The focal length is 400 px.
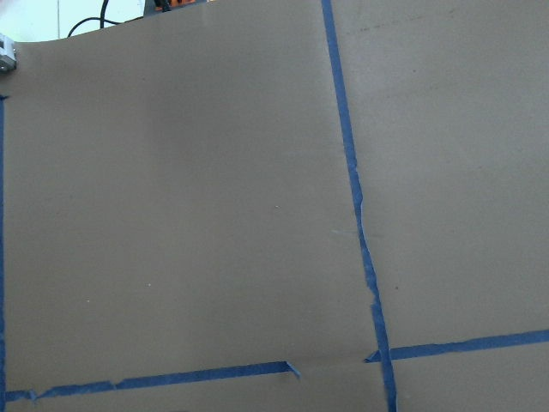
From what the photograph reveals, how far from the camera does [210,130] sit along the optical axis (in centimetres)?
42.8

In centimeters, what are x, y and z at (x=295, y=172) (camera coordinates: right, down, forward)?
(2.0, -3.2, 40.4)

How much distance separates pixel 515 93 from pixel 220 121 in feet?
0.968

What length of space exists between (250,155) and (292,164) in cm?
4.5

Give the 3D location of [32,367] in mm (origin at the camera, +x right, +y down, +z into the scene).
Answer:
(-255, 171, 414)

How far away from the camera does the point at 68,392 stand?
15.87 inches

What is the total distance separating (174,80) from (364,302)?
12.31 inches

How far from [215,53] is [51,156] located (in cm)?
22.2

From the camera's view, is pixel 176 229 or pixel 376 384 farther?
pixel 176 229

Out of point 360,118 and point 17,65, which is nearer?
point 360,118

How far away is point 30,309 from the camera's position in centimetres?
42.7

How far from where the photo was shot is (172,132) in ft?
1.429

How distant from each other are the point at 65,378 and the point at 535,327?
1.483ft

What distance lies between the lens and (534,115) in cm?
37.5

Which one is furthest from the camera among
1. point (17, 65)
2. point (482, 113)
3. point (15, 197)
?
point (17, 65)

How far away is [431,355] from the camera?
0.354 meters

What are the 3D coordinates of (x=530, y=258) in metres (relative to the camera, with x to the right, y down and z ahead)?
(0.228, 0.048, 0.354)

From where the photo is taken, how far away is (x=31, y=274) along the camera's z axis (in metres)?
0.434

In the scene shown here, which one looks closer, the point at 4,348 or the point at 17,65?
the point at 4,348

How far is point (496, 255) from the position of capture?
35.9 cm

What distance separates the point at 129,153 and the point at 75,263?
13.3 cm

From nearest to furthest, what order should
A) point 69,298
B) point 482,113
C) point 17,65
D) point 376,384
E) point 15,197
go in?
point 376,384
point 482,113
point 69,298
point 15,197
point 17,65

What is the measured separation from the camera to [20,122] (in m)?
0.471
